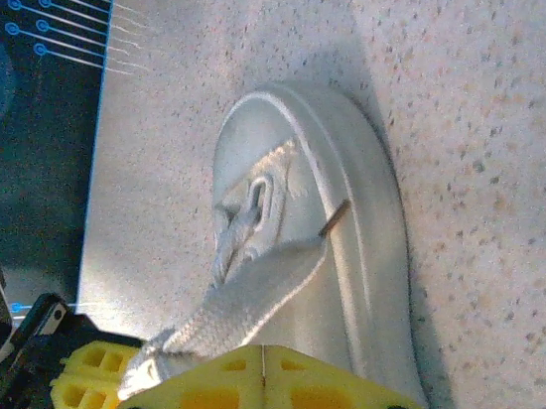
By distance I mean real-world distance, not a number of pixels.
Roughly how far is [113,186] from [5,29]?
31.6 cm

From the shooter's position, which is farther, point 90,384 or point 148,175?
point 148,175

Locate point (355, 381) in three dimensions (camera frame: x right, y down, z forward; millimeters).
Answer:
(15, 33, 71)

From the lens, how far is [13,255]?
24.76 inches

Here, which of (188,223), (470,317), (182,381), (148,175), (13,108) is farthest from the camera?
(13,108)

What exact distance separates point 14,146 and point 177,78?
40.2 centimetres

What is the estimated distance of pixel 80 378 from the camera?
0.180 m

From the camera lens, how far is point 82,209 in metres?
0.685

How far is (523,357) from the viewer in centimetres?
12.4

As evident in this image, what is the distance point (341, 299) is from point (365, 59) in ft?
0.393

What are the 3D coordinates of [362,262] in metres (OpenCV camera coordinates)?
(0.032, 0.021, 0.140)

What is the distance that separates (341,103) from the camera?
6.99 inches

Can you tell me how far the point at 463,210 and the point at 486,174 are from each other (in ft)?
0.050

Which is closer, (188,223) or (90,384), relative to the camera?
(90,384)

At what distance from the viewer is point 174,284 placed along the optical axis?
0.340m

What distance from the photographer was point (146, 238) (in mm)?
405

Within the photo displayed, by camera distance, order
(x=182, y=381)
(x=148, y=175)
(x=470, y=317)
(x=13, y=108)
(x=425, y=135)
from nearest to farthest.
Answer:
(x=182, y=381) < (x=470, y=317) < (x=425, y=135) < (x=148, y=175) < (x=13, y=108)

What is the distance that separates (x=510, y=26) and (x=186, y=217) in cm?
25.9

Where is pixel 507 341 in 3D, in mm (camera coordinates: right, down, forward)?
(78, 46, 129)

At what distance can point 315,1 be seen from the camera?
0.739 ft

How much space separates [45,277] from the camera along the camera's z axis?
66.1cm

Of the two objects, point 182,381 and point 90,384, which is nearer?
point 182,381

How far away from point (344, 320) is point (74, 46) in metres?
0.697
